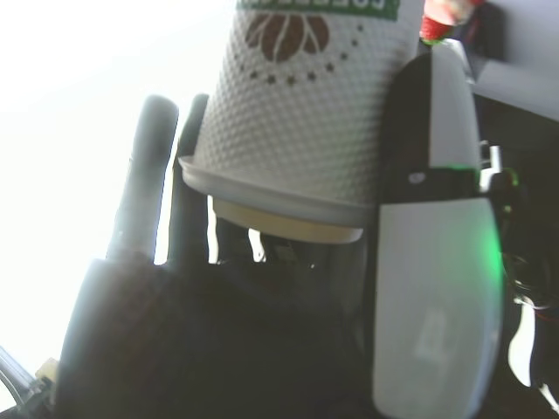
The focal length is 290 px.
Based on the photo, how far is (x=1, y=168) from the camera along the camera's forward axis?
0.48 metres

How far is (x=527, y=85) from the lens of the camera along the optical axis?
51.6 cm

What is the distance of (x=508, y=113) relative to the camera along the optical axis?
2.244ft

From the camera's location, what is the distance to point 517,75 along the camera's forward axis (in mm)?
494
